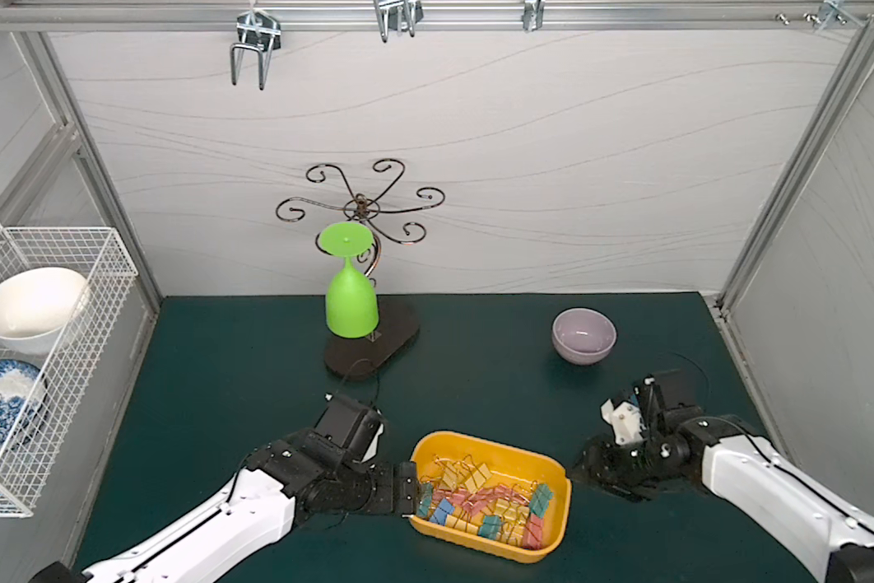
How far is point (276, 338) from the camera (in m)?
1.166
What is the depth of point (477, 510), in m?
0.934
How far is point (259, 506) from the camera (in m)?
0.545
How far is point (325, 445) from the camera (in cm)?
65.1
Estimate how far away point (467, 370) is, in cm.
115.1
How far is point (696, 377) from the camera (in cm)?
74.5
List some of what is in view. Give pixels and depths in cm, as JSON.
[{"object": "yellow plastic storage box", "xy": [509, 502], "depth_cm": 90.6}, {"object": "green plastic goblet", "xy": [352, 296], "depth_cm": 91.4}, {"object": "metal bracket hook", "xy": [834, 7], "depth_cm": 78.7}, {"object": "metal loop hook", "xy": [399, 6], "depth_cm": 78.4}, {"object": "lilac ceramic bowl", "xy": [581, 334], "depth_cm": 114.5}, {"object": "white ceramic bowl", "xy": [29, 318], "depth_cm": 72.6}]
